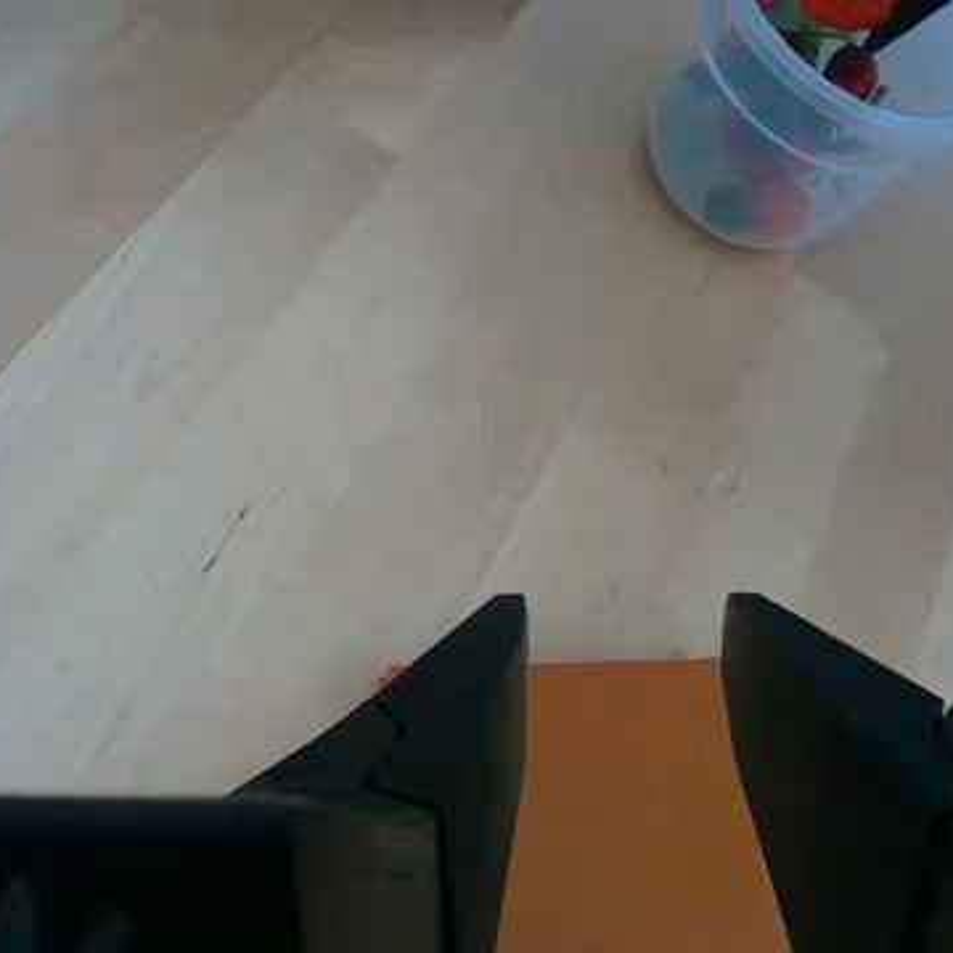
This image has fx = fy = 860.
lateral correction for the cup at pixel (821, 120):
right
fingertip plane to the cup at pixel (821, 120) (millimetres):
176
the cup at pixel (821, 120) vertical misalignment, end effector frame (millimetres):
up: 71
